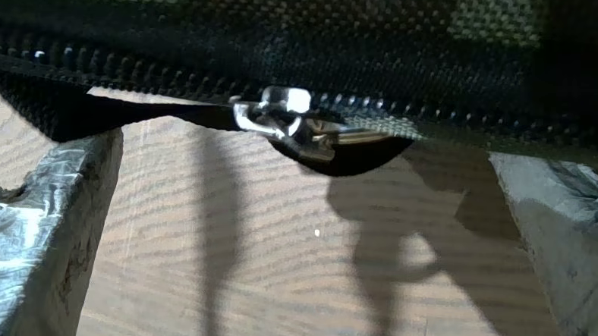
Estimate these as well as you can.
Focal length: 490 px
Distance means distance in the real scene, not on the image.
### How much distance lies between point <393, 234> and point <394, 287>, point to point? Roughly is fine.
Roughly 3 cm

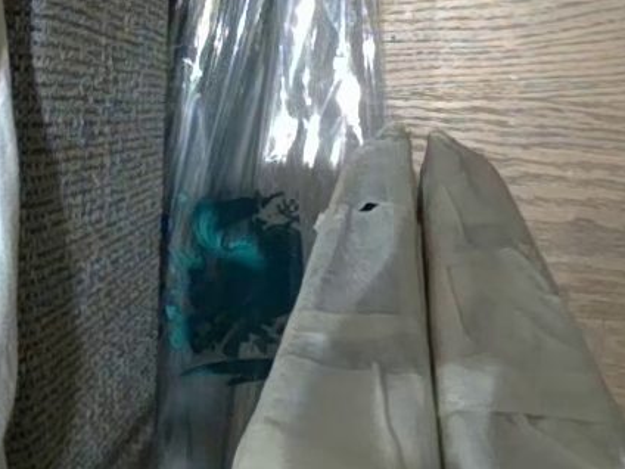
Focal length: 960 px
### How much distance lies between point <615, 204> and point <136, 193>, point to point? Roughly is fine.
Roughly 31 cm

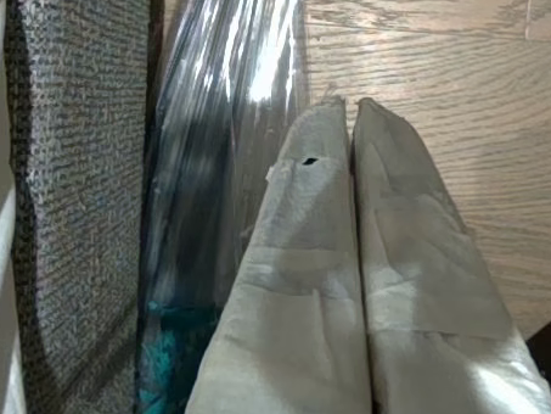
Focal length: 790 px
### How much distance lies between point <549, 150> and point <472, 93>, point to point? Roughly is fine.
Roughly 7 cm

